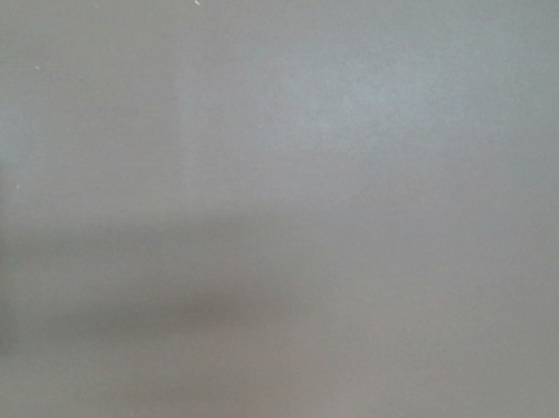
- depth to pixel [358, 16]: 579mm
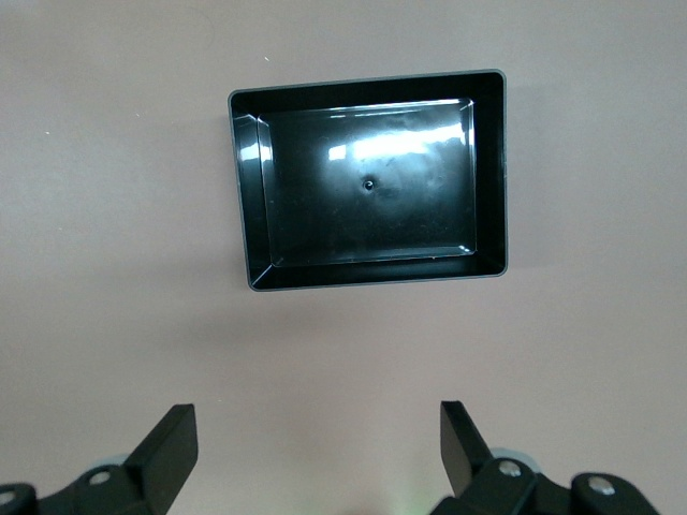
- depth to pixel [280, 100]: 532mm
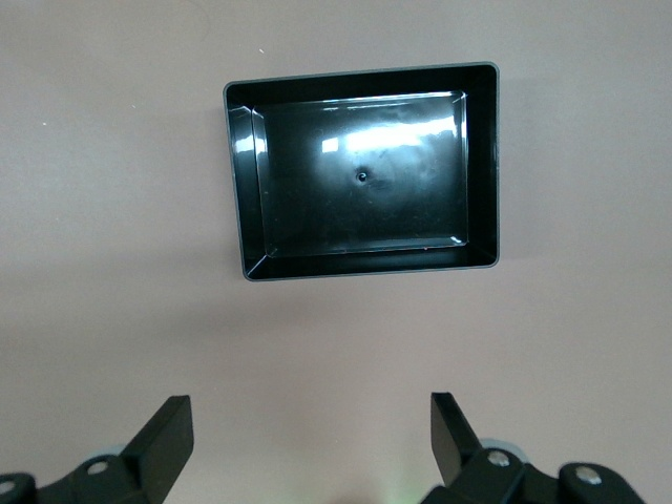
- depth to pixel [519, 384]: 633mm
